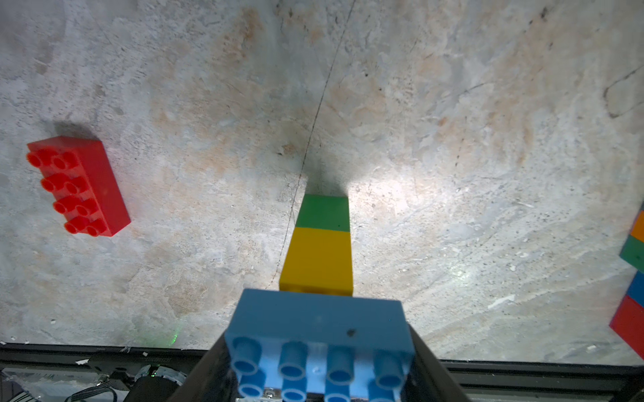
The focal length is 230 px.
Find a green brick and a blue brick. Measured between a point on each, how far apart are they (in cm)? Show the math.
Green brick: at (323, 211), depth ~ 14.0 cm
Blue brick: at (305, 321), depth ~ 7.9 cm
Difference across the image ~ 3.5 cm
Depth difference = 14.0 - 7.9 = 6.1 cm
Straight-line distance = sqrt(difference across the image**2 + depth difference**2) = sqrt(3.5**2 + 6.1**2) = 7.0 cm
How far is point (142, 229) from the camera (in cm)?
19.0
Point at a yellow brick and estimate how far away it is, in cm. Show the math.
Position in the image: (316, 271)
Opposite edges: (285, 258), (351, 263)
Size in pixels = sqrt((351 - 285)**2 + (263 - 258)**2) = 66 px
Physical size ~ 3.1 cm
Depth = focal length * physical size / size in pixels = 230 * 3.1 / 66 = 10.8 cm
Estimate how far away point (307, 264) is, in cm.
10.4
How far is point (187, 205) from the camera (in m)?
0.174
